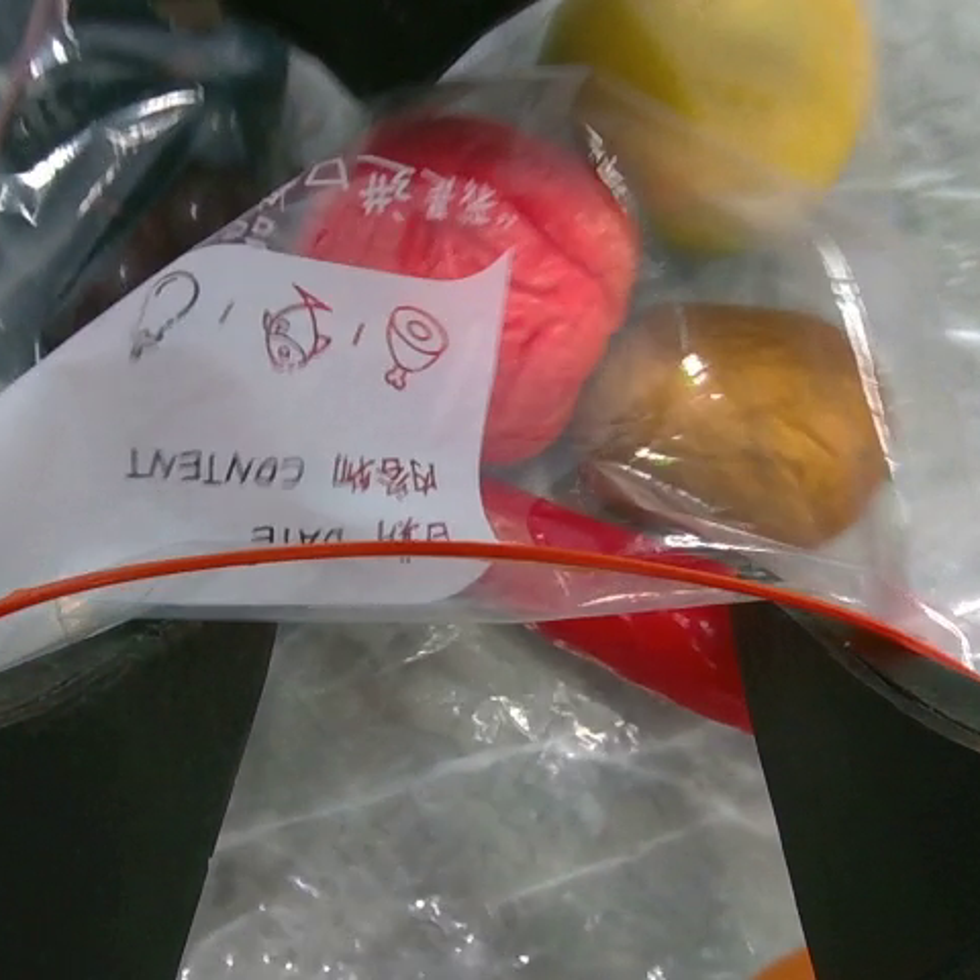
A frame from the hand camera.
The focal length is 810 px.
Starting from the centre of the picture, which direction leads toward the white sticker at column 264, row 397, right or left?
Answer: Left.
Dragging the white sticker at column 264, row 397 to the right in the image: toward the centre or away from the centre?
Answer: Toward the centre.
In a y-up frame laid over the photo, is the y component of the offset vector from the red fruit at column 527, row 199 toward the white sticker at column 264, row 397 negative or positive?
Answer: Negative.
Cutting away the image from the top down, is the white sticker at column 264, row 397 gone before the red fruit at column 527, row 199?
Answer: No.
